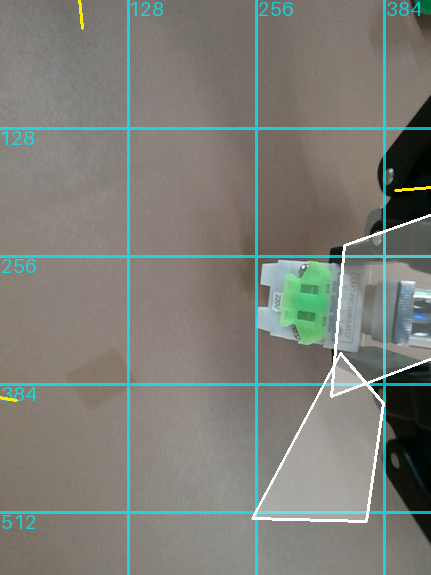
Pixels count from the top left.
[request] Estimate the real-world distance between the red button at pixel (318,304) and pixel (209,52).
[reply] 144 millimeters.
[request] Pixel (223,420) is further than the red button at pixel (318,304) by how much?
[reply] 45 millimeters.
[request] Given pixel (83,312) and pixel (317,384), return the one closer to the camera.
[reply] Pixel (83,312).
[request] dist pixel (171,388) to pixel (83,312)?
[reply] 64 millimeters.
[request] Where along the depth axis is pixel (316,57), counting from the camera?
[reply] 195 millimeters.
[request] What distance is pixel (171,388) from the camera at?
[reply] 195 millimeters.
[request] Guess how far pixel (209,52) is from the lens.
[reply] 184 millimeters.
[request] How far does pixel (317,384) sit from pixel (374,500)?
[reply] 93 millimeters.
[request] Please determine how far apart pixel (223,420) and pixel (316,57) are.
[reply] 214 millimeters.
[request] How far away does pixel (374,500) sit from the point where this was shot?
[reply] 227 millimeters.
